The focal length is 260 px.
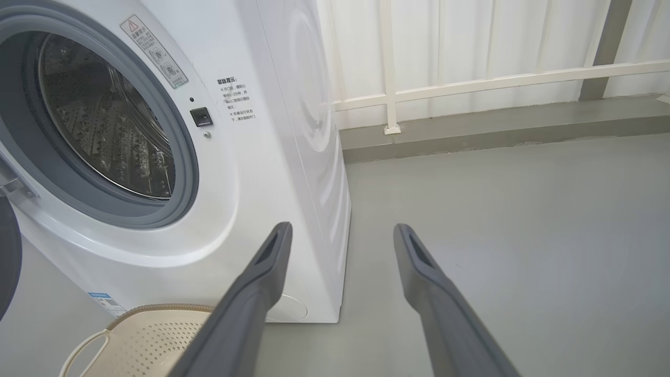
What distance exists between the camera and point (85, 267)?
0.494 m

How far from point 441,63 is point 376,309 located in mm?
903

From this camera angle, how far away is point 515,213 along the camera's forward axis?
689mm

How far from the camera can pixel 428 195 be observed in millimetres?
829

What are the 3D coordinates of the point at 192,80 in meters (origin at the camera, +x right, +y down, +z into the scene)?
(-0.156, -0.120, 0.284)

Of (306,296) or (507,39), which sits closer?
(306,296)

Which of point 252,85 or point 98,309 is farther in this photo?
point 98,309

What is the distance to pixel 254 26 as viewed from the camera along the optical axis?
0.252 meters

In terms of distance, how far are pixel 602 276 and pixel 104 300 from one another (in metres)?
1.069

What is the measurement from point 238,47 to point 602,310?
0.711 metres

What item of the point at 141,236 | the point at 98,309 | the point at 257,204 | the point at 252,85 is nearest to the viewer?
the point at 252,85

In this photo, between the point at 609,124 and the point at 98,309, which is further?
the point at 609,124

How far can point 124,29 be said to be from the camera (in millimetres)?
261

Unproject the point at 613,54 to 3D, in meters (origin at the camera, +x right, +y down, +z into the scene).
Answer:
(1.018, -0.484, 0.867)

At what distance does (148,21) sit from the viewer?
253 mm

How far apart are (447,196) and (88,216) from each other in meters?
0.868

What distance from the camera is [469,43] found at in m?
0.930

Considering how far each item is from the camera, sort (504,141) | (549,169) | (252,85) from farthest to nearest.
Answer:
(504,141)
(549,169)
(252,85)

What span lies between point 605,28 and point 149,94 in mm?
1346

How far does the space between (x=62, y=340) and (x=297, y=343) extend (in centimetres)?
62.9

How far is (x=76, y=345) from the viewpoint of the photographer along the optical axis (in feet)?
1.939

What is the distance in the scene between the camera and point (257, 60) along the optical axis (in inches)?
10.17

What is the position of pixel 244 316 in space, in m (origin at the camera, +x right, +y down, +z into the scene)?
(-0.021, 0.030, 0.060)
